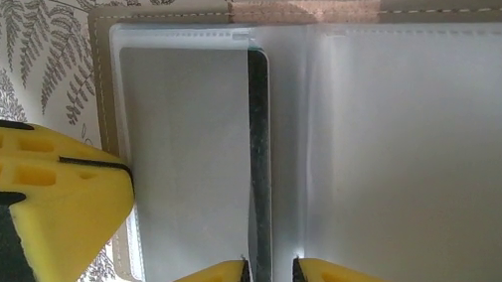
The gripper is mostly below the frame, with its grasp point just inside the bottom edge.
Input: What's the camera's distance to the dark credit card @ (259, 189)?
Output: Around 105 millimeters.
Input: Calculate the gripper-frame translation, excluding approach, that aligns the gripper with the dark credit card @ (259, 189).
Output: Left: 3 millimeters, up: 13 millimeters.
